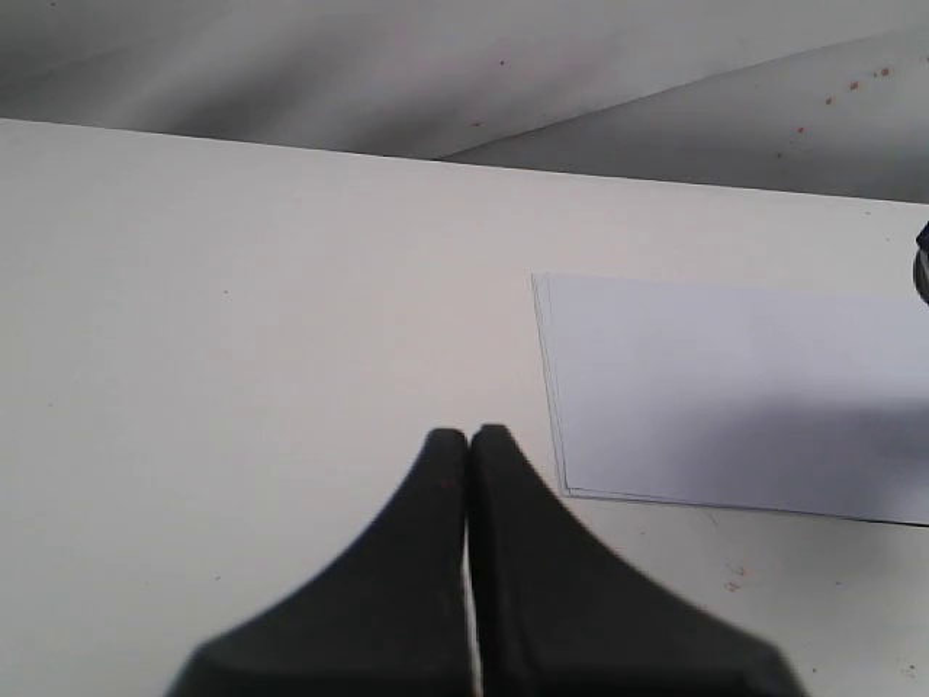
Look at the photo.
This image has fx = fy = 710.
gripper pushed 12 cm where it points... still short of the paper at (x=711, y=395)?
a) Yes
b) No
a) Yes
How far left/right must the TCP travel to sit in line with the paper at (x=711, y=395)?
a) 14.4 cm left
b) 14.4 cm right
b) 14.4 cm right
